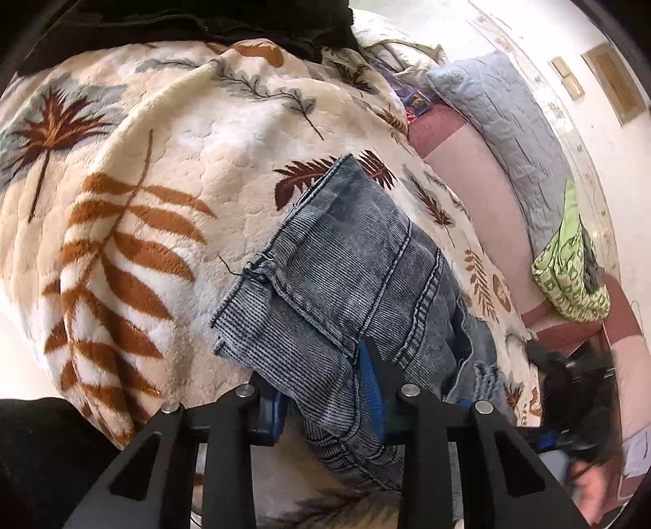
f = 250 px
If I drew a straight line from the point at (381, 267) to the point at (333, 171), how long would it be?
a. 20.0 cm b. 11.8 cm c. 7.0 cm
c.
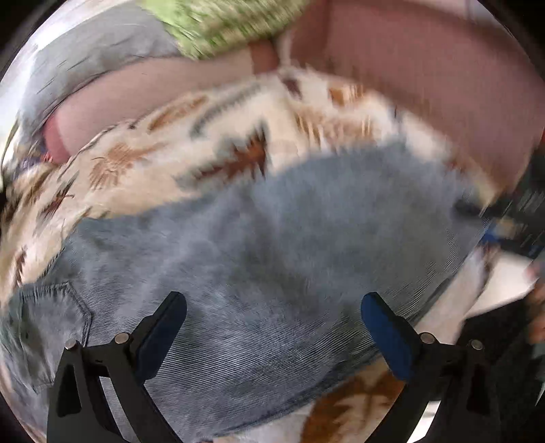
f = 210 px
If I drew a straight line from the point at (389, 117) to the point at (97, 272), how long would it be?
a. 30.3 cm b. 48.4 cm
b.
